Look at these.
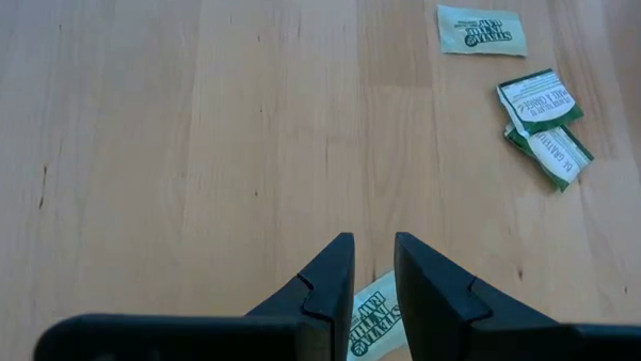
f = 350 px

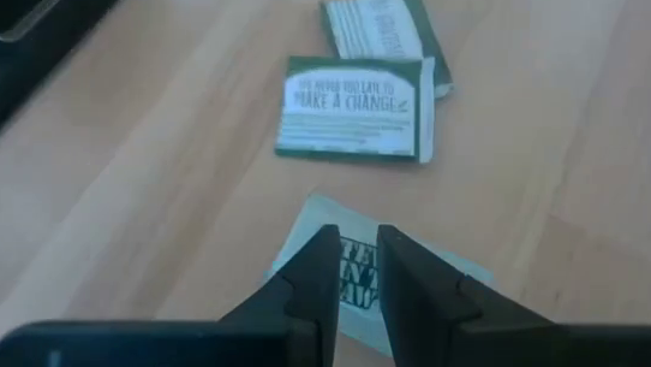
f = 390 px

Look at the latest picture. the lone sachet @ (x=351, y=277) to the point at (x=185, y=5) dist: 5.1 inches.
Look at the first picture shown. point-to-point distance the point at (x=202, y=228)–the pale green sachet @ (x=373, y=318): 3.8 inches.
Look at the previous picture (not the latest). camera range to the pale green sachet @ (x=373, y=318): 6.7 inches.
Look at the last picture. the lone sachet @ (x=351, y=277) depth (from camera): 4.5 inches.
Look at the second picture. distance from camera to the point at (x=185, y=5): 6.3 inches.
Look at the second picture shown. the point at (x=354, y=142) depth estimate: 5.1 inches.
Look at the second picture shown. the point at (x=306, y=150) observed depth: 5.2 inches.
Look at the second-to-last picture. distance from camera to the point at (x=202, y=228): 6.7 inches.
